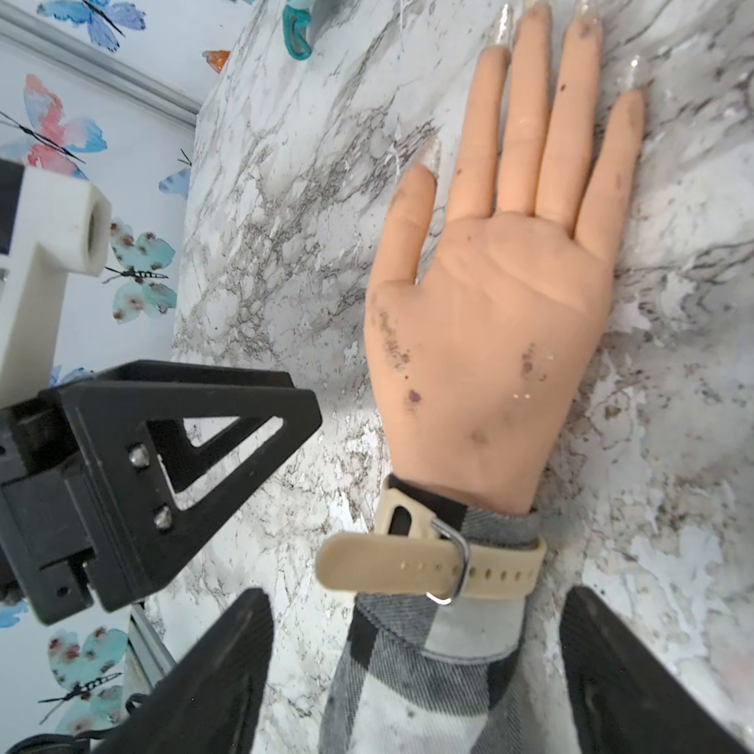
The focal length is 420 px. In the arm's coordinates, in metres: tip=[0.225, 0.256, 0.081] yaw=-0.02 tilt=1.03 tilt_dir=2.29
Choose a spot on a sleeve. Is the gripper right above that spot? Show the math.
Sleeve: pixel (428, 689)
Where the gripper would land: (525, 582)
Offset right in the picture ~ -0.022 m
Offset up in the picture ~ -0.028 m
Picture right, in the arm's axes = (cos(yaw), sin(yaw)) = (cos(-0.02), sin(-0.02)) = (1.000, -0.020)
Picture up, in the arm's axes = (-sin(yaw), cos(yaw)) = (0.020, 1.000)
Move = offset right * picture right + offset up * picture up = -0.022 * (1.000, -0.020) + (-0.028) * (0.020, 1.000) = (-0.023, -0.028) m
New position = tip + move = (0.225, 0.256) + (-0.023, -0.028) = (0.202, 0.228) m
Distance to move = sqrt((-0.023)**2 + (-0.028)**2) = 0.036 m
Lined up (within 0.02 m)? 0.036 >= 0.02, so no
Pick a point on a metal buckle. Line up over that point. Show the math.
Metal buckle: pixel (445, 529)
Where the gripper would land: (525, 582)
Offset right in the picture ~ -0.012 m
Offset up in the picture ~ 0.014 m
Picture right, in the arm's axes = (cos(yaw), sin(yaw)) = (cos(-0.02), sin(-0.02)) = (1.000, -0.020)
Picture up, in the arm's axes = (-sin(yaw), cos(yaw)) = (0.020, 1.000)
Move = offset right * picture right + offset up * picture up = -0.012 * (1.000, -0.020) + 0.014 * (0.020, 1.000) = (-0.012, 0.014) m
New position = tip + move = (0.225, 0.256) + (-0.012, 0.014) = (0.213, 0.270) m
Distance to move = sqrt((-0.012)**2 + 0.014**2) = 0.018 m
Lined up already (within 0.02 m)? 0.018 < 0.02, so yes
